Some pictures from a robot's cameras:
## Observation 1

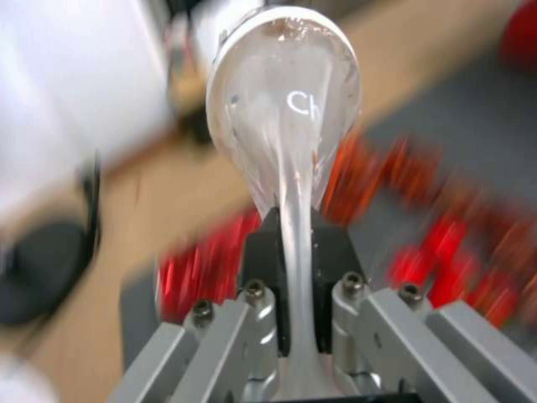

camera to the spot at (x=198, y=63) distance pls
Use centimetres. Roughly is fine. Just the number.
40

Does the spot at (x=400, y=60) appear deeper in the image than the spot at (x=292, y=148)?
yes

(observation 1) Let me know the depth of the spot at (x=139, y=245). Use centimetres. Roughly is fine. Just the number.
35

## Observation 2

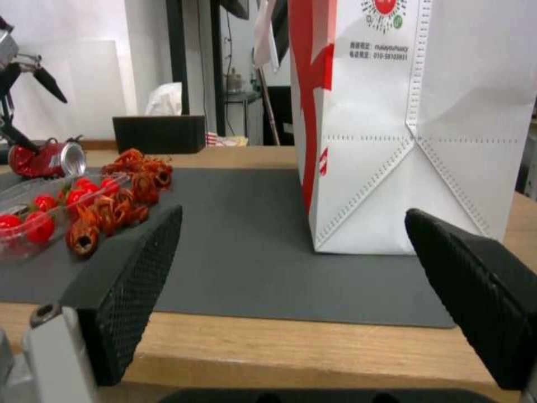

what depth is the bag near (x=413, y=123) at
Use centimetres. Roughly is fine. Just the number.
25

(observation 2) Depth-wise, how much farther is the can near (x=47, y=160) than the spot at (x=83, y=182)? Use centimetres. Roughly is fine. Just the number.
13

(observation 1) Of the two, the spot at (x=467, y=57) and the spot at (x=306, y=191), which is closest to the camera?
spot at (x=306, y=191)

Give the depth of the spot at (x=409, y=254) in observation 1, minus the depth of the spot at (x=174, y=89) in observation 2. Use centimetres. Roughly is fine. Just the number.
-50

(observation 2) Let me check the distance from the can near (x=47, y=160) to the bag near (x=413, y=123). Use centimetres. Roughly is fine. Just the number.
64

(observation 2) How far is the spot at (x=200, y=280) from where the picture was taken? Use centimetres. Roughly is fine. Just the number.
25

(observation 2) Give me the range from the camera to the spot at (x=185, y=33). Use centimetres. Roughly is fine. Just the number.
97

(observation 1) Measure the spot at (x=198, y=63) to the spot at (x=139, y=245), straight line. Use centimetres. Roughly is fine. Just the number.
21

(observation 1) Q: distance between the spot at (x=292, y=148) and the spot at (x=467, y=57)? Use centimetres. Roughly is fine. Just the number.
37

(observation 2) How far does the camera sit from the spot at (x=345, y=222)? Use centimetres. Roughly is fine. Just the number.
28

